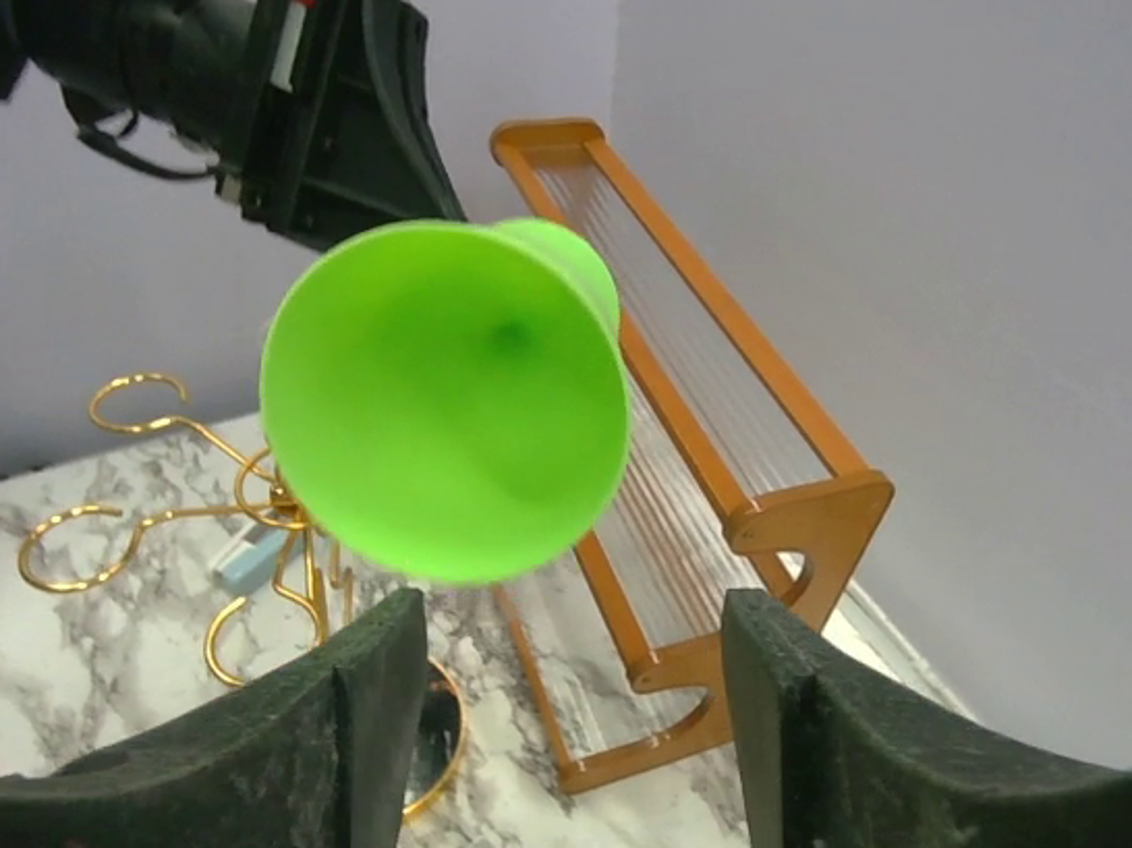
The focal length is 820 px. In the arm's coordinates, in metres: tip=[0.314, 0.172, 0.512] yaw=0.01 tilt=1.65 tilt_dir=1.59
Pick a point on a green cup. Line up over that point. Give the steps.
Green cup: at (446, 382)
Spot straight below the gripper: below the image
Gap right in the image ≈ -0.033 m
Gap up in the image ≈ 0.072 m
Image right, in the arm's axes = (cos(yaw), sin(yaw)) = (cos(0.01), sin(0.01)) = (1.000, 0.010)
Image up, in the arm's axes = (-sin(yaw), cos(yaw)) = (-0.010, 1.000)
Move = gap right · image right + gap up · image up = -0.033 · (1.000, 0.010) + 0.072 · (-0.010, 1.000) = (-0.034, 0.072) m
Target = tip + move = (0.314, 0.172) + (-0.034, 0.072) = (0.280, 0.244) m
Distance to move = √((-0.034)² + 0.072²) = 0.080 m
Lined up already (within 0.02 m)? 0.080 ≥ 0.02, so no
